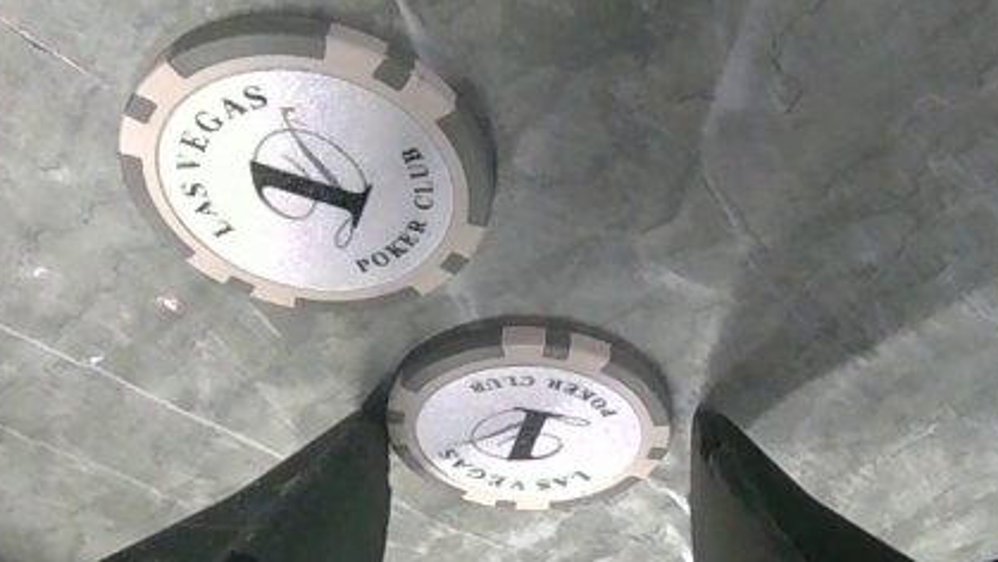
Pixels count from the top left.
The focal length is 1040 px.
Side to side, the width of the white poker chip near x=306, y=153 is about 39 mm.
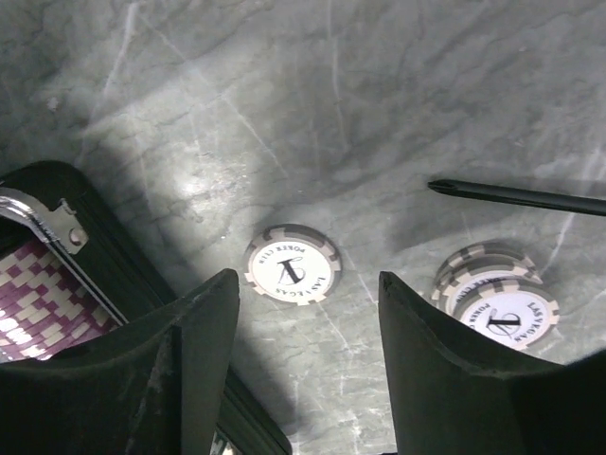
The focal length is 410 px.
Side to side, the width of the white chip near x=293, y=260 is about 40 mm.
